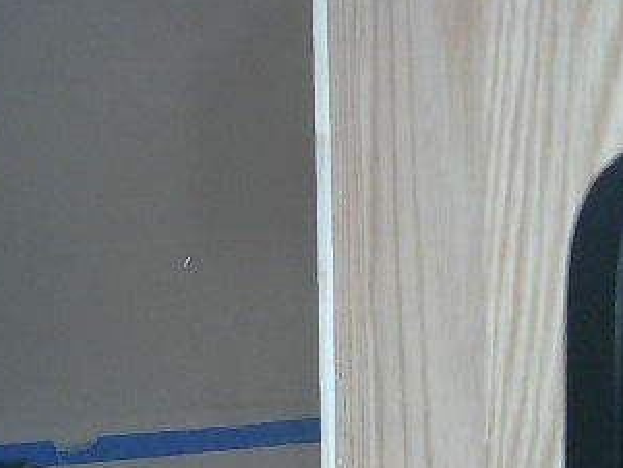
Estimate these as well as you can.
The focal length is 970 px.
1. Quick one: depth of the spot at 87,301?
35.7 cm
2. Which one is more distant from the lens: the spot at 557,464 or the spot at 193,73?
The spot at 193,73
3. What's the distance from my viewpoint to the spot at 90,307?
35.8 cm
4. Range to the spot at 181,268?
36.8 cm
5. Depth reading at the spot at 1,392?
34.9 cm
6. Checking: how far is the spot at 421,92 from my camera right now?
29.2 cm
